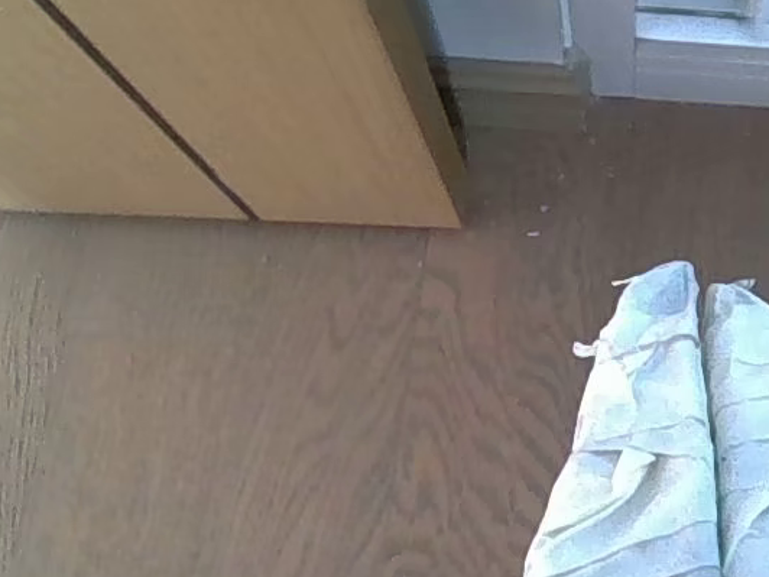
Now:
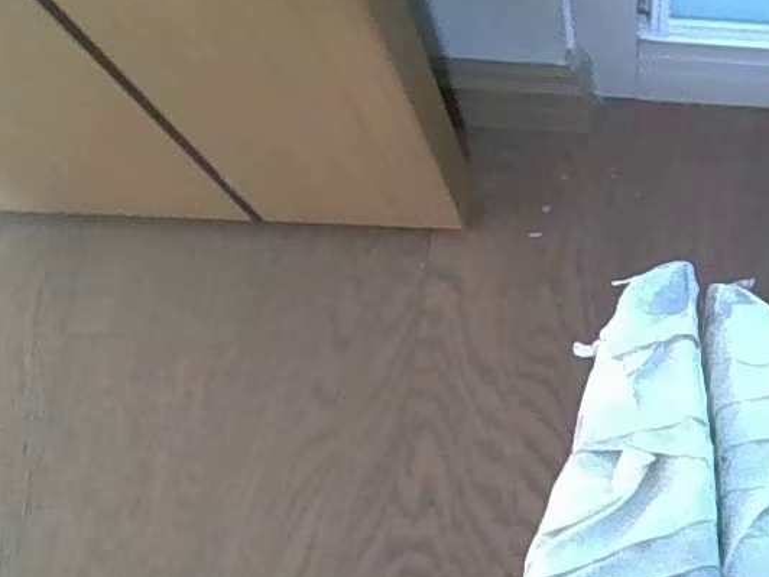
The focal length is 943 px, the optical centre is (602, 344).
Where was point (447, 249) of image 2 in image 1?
[444, 248]
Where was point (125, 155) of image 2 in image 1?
[121, 154]
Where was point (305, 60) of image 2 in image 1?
[303, 58]
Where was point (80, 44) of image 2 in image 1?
[76, 42]
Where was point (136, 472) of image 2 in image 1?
[133, 471]
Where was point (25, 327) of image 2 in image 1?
[21, 327]
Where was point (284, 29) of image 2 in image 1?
[281, 28]
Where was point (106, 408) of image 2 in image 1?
[102, 408]
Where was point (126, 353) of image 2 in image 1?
[122, 353]
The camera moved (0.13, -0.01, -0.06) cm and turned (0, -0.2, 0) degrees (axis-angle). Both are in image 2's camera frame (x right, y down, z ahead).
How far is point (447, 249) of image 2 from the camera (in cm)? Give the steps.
In image 1: (444, 248)
Lens distortion: small
Corrected for the turn = (444, 248) rotated by (0, 0.2, 0) degrees = (447, 248)
Shift in y = 248 - 249 = -1 px, too small to triangulate
Depth ≈ 72.8 cm
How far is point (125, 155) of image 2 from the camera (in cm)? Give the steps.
In image 1: (121, 154)
Lens distortion: small
Corrected for the turn = (121, 154) rotated by (0, 0.2, 0) degrees = (125, 154)
Shift in y = 154 - 155 = -1 px, too small to triangulate
Depth ≈ 60.6 cm
